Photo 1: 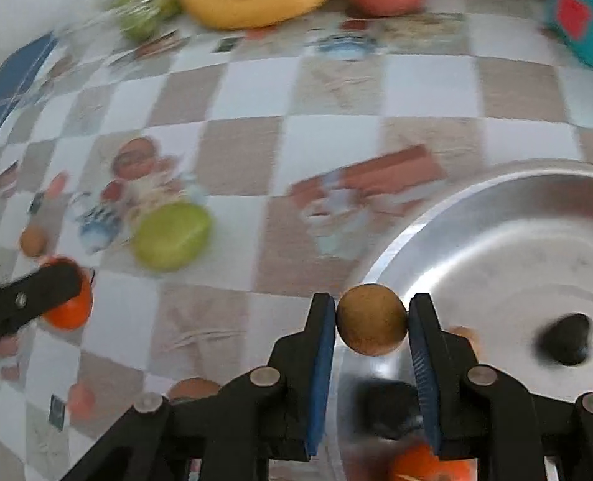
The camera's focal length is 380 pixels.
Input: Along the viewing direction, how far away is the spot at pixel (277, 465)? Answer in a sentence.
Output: The distance between the camera and the spot at pixel (277, 465) comes out to 18.1 centimeters.
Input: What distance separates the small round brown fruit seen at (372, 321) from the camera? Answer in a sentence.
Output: The small round brown fruit seen at (372, 321) lies at roughly 12.4 centimeters from the camera.
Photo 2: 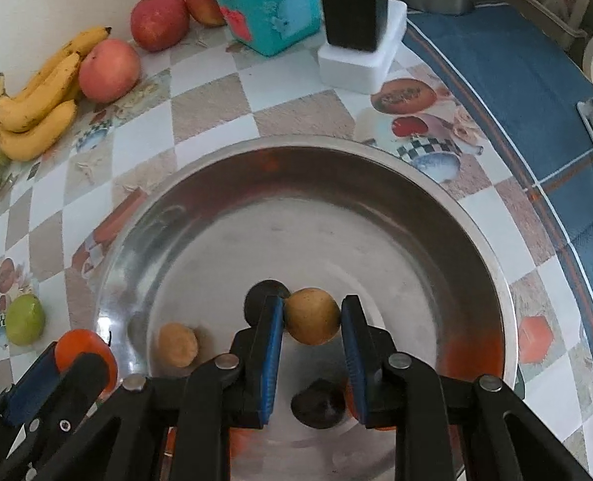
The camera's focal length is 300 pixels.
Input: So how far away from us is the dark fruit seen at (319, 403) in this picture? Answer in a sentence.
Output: The dark fruit seen at (319, 403) is at a depth of 13.2 centimeters.
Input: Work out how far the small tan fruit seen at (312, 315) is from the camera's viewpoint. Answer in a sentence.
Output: In camera coordinates, the small tan fruit seen at (312, 315) has a depth of 12.8 centimeters.
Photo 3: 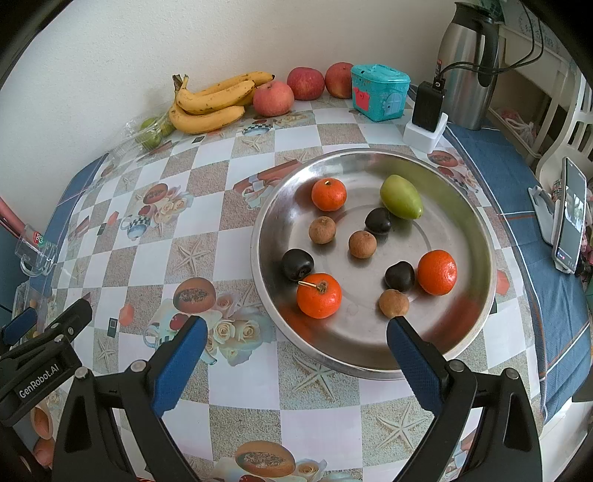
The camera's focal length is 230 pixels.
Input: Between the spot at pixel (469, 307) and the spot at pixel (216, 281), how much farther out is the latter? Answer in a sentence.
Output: The depth gap between the spot at pixel (469, 307) and the farther spot at pixel (216, 281) is 6.7 centimeters.
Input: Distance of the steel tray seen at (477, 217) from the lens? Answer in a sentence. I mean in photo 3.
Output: Looking through the camera, the steel tray seen at (477, 217) is about 17.7 centimeters away.
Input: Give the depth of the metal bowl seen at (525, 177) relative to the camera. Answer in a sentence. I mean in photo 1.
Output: The metal bowl seen at (525, 177) appears at a camera distance of 16.6 centimeters.
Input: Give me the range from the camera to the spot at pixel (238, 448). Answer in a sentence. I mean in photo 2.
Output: The estimated depth of the spot at pixel (238, 448) from the camera is 14.7 centimeters.
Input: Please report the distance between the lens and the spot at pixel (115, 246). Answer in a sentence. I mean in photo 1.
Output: The z-distance from the camera to the spot at pixel (115, 246) is 26.7 centimeters.
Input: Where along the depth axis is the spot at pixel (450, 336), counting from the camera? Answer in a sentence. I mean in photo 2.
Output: The spot at pixel (450, 336) lies at roughly 13.8 centimeters from the camera.
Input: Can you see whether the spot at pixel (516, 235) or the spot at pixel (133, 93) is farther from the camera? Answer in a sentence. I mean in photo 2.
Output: Depth comparison of the spot at pixel (516, 235) and the spot at pixel (133, 93): the farther is the spot at pixel (133, 93).
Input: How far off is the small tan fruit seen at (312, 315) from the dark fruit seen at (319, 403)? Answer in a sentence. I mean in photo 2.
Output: distance from the dark fruit seen at (319, 403) to the small tan fruit seen at (312, 315) is roughly 4.8 centimeters
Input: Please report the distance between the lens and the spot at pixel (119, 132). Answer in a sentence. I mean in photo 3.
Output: The spot at pixel (119, 132) is at a depth of 39.8 centimeters.
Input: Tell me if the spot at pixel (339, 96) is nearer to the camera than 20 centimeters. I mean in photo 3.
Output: No
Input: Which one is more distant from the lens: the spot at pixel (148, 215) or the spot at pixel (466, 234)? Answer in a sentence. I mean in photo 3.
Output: Between the spot at pixel (148, 215) and the spot at pixel (466, 234), the one lying at greater depth is the spot at pixel (148, 215).
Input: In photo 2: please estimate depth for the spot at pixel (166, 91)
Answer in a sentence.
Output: By my estimate, the spot at pixel (166, 91) is 24.7 centimeters from the camera.
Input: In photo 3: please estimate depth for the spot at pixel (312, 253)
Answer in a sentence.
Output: Relative to the camera, the spot at pixel (312, 253) sits at a depth of 22.2 centimeters.
